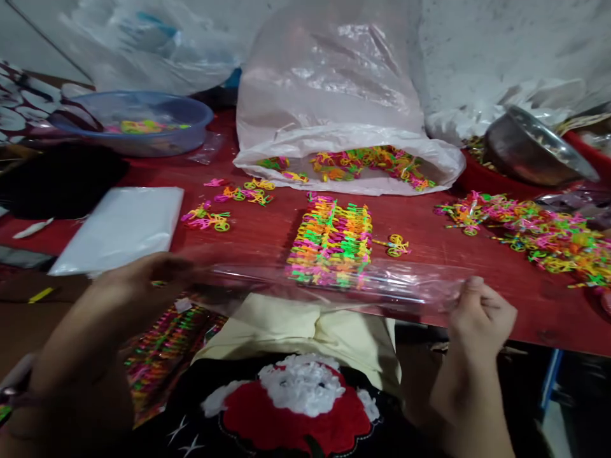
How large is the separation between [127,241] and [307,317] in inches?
16.32

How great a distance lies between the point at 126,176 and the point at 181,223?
0.930 ft

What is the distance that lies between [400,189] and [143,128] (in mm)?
883

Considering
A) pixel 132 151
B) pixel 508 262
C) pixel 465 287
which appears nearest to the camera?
pixel 465 287

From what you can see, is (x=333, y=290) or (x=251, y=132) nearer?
(x=333, y=290)

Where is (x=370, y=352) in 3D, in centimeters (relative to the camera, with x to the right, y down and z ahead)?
(13.0, 32.2, 38.3)

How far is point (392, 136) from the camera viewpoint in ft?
1.350

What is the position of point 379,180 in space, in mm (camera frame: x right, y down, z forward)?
(247, -211, 639)

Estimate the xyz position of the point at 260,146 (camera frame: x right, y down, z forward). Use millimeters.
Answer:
(-106, -261, 492)

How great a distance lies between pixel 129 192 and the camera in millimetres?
507

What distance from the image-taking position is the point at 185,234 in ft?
1.496

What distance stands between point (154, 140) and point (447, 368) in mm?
888

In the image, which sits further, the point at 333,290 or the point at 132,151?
the point at 132,151

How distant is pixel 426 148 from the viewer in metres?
0.467

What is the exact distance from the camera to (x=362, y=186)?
61.2 centimetres

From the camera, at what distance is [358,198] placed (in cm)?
58.5

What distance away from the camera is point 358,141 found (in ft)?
1.383

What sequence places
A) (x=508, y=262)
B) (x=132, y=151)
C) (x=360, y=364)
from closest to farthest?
(x=360, y=364) < (x=508, y=262) < (x=132, y=151)

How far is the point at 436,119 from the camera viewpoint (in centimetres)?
81.4

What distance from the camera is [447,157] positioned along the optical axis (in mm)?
519

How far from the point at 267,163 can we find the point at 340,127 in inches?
10.83

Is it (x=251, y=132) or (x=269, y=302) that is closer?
(x=269, y=302)

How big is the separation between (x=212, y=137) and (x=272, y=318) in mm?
769
